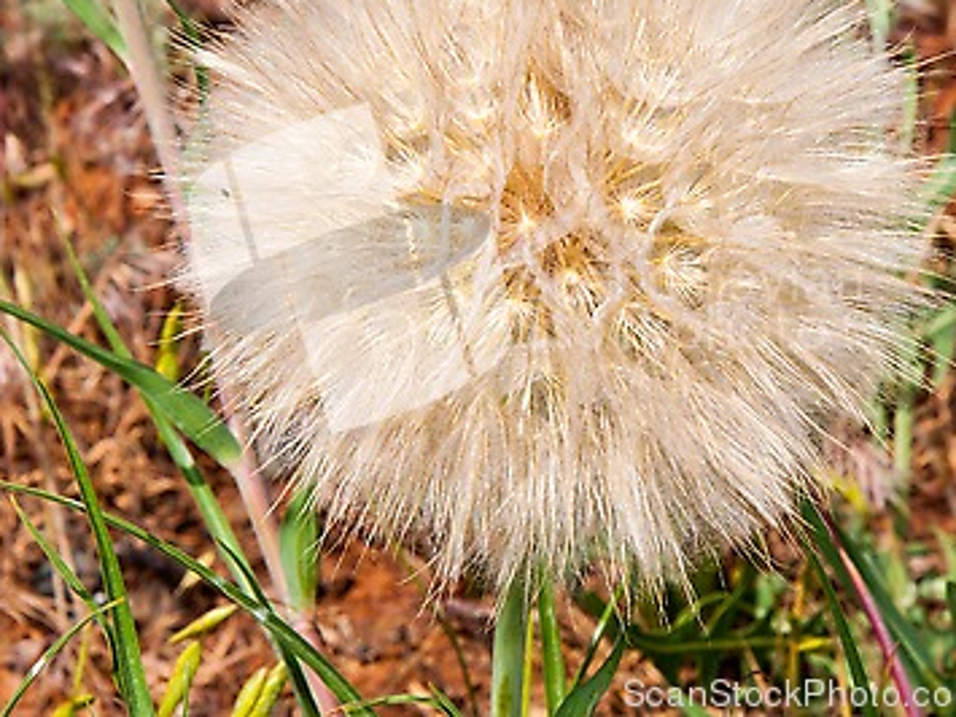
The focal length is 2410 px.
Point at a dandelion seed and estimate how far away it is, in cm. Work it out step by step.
Pixel: (553, 222)
Edge pixels: (214, 98), (898, 346)
Apparent size = sqrt((898 - 214)^2 + (346 - 98)^2) = 728 px
Real size ≈ 9.8 cm
Depth = focal length * real size / apparent size = 2410 * 9.8 / 728 = 32.4 cm
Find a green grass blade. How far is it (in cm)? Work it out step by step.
Pixel: (168, 432)
Edge pixels: (60, 230), (249, 572)
Apparent size = sqrt((249 - 60)^2 + (572 - 230)^2) = 391 px
Real size ≈ 5.5 cm
Depth = focal length * real size / apparent size = 2410 * 5.5 / 391 = 33.9 cm
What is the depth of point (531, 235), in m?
0.32
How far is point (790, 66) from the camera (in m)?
0.33
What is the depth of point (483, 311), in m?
0.32
